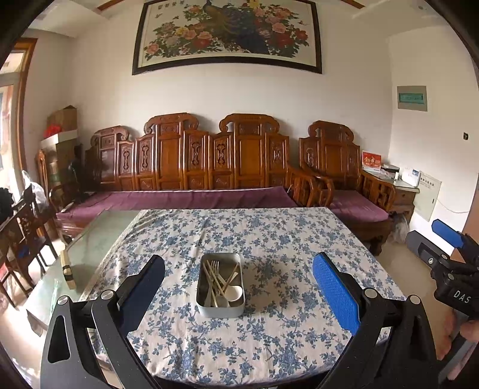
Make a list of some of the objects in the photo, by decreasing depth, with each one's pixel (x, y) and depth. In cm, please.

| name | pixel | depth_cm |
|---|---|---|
| wooden sofa | [175, 163] | 153.5 |
| wooden armchair | [363, 202] | 131.8 |
| gray plastic tray | [227, 261] | 58.2 |
| blue floral tablecloth | [286, 330] | 36.9 |

